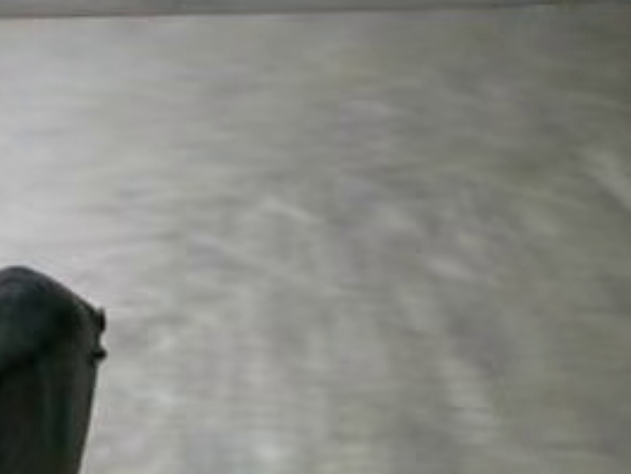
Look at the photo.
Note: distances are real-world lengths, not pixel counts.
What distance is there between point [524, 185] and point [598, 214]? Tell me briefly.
8.8 centimetres or so.
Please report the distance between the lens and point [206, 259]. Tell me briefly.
Roughly 87.5 centimetres.
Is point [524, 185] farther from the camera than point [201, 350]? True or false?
True.
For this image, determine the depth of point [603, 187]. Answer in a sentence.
It's about 100.7 centimetres away.
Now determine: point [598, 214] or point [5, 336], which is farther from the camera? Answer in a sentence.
Point [598, 214] is the farther one.
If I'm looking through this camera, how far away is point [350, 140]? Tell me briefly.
Approximately 109.7 centimetres.
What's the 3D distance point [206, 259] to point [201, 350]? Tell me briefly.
13.4 centimetres
